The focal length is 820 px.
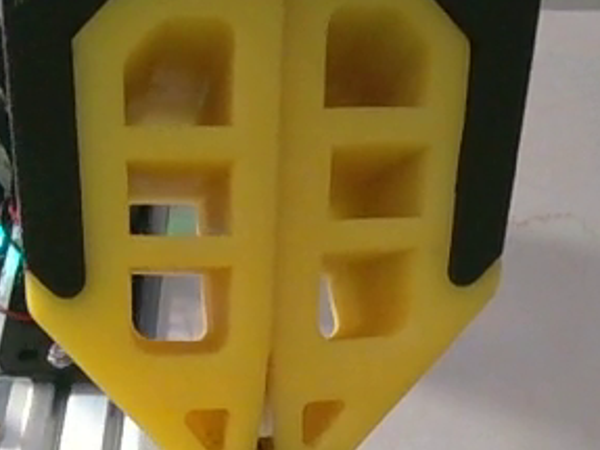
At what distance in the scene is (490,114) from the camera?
0.294 feet

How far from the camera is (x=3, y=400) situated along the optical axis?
398mm

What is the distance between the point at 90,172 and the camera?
8.1cm

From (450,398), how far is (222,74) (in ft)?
1.150

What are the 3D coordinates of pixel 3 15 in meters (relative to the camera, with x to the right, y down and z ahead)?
(-0.028, -0.019, 0.076)

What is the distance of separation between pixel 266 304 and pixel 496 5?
0.127 ft

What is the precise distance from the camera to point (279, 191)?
86 millimetres

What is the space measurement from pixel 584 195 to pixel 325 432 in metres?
0.439

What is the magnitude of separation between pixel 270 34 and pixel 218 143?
1.2 cm

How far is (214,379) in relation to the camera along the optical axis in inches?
3.49

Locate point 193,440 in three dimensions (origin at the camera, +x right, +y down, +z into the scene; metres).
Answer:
(-0.012, 0.024, 0.090)

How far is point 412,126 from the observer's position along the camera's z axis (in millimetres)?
88

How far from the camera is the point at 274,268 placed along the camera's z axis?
8.7 cm

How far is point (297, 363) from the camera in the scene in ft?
0.300

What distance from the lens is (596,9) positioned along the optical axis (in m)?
0.626

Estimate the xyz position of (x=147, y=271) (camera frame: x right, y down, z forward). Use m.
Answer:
(-0.016, 0.005, 0.086)

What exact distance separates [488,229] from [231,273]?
29 mm
